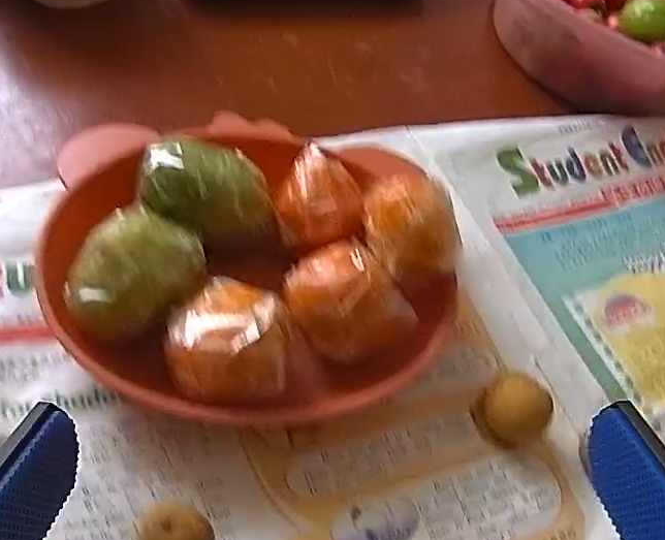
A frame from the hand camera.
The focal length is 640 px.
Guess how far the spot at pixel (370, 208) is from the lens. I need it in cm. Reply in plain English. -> The spot at pixel (370, 208) sits 23.3 centimetres from the camera.
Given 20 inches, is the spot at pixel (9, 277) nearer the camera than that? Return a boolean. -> True
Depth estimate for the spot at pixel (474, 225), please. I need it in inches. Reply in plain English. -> The spot at pixel (474, 225) appears at a camera distance of 11.9 inches.
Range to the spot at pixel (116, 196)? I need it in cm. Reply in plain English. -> Along the camera's viewing axis, the spot at pixel (116, 196) is 24.8 centimetres out.
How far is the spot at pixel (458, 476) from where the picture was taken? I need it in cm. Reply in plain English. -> Seen from the camera, the spot at pixel (458, 476) lies at a depth of 22.1 centimetres.
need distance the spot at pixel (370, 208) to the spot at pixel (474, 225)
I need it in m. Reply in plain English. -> Measured in 3D, the distance from the spot at pixel (370, 208) to the spot at pixel (474, 225) is 0.087 metres.
